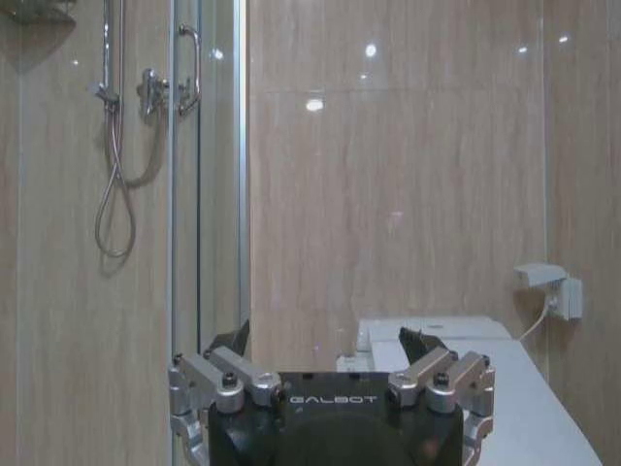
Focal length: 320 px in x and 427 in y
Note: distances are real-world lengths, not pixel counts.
From the point at [88, 418] to the point at [533, 440] it is 123.4cm.
Straight-line distance, the point at [146, 104] to the lid located at [539, 407]: 121.6cm.
Weighing the lid located at [539, 407] against the point at [277, 38] for camera distance, the nearer is the lid located at [539, 407].
